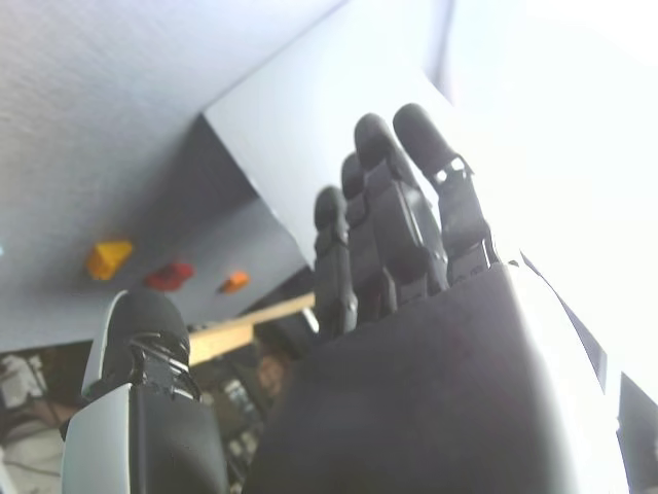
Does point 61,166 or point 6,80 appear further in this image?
point 61,166

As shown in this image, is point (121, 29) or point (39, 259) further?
point (39, 259)

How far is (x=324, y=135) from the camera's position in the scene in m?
0.238

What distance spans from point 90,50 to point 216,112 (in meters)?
0.086

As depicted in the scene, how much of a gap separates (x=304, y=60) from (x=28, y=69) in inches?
6.36

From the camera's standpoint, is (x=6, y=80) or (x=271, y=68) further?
(x=271, y=68)

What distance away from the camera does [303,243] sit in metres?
0.230

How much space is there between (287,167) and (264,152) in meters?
0.021

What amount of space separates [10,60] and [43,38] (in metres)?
0.019

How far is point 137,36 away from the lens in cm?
18.3

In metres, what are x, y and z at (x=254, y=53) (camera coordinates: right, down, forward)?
(-0.069, -0.149, 0.240)

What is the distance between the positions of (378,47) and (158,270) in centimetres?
36.4

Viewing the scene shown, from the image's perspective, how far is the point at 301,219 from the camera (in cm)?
23.3

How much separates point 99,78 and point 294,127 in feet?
0.381

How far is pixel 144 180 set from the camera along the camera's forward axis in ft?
0.924

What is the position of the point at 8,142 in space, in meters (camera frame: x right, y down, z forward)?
(-0.196, -0.069, 0.187)

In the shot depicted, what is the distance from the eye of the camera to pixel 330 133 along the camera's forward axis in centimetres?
23.8

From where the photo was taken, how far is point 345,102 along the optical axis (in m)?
0.240

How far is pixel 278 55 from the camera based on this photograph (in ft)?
0.823

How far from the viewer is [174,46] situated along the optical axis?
20.1 centimetres

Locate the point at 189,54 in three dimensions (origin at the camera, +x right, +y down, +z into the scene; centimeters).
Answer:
(-10.2, -13.1, 21.1)
